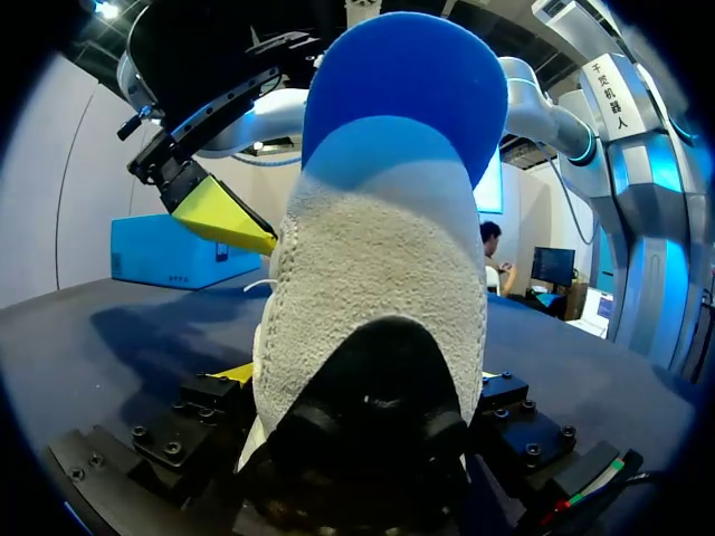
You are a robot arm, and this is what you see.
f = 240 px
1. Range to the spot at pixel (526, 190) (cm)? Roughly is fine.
Approximately 206cm.
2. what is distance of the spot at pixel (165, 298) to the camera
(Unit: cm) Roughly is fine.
Approximately 28cm.
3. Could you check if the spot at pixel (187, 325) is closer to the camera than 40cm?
Yes.
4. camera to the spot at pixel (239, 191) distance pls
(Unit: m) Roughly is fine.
Approximately 2.40m.
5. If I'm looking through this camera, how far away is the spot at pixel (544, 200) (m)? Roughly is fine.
Approximately 2.14m.
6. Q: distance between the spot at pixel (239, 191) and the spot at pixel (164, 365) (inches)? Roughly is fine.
Approximately 109in.
